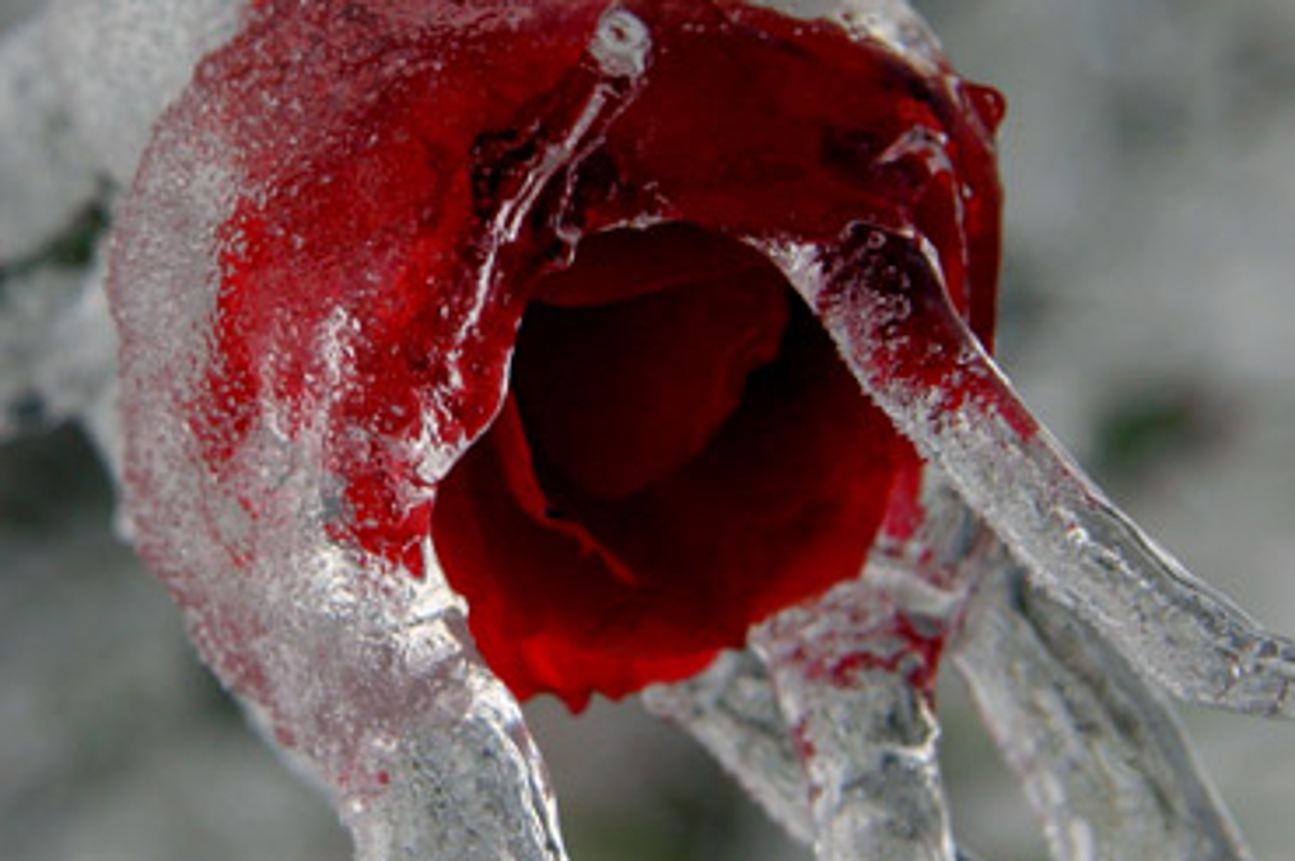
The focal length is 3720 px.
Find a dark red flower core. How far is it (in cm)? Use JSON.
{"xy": [544, 274], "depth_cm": 16.9}
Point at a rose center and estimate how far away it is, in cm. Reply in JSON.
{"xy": [659, 467], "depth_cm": 17.3}
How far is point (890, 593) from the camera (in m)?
0.183
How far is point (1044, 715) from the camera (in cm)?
19.3
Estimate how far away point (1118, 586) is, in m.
0.164
